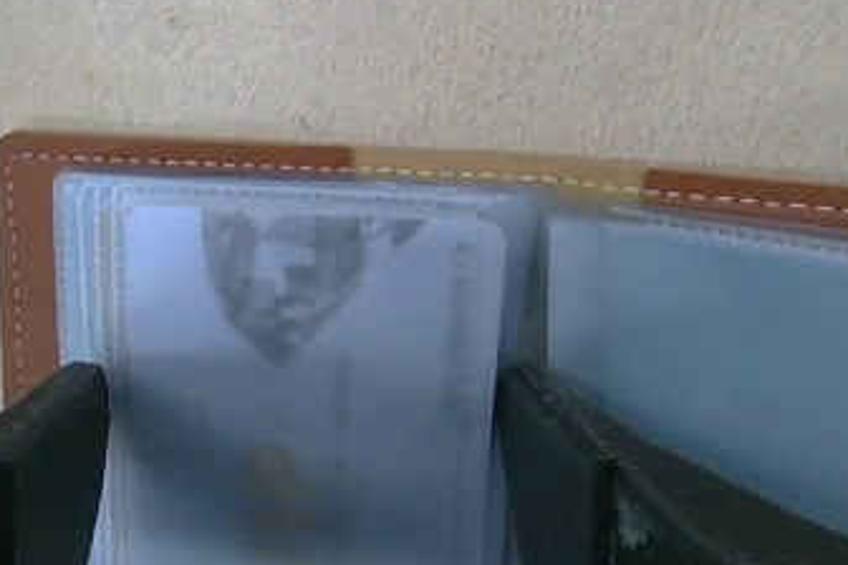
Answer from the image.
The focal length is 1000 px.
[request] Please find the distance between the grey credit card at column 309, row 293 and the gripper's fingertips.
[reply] ~0.6 inches
